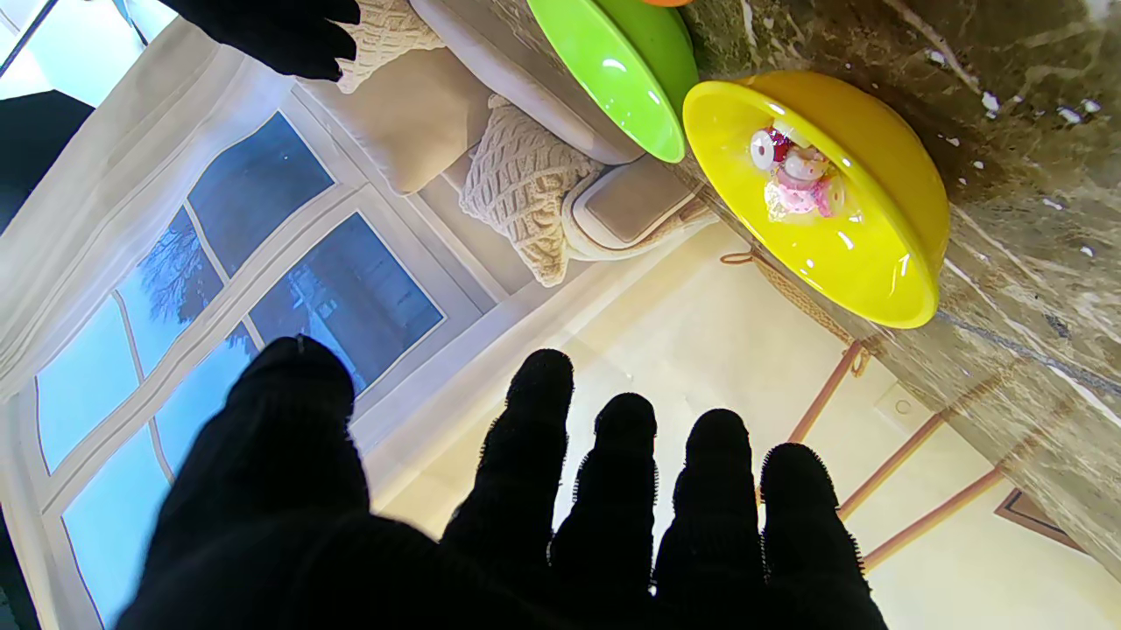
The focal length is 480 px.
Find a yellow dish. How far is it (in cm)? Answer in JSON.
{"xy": [865, 256], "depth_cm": 23.8}
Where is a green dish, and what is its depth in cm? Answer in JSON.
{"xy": [620, 42], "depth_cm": 23.3}
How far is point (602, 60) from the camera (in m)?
0.33
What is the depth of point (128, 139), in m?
0.78
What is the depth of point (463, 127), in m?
0.69
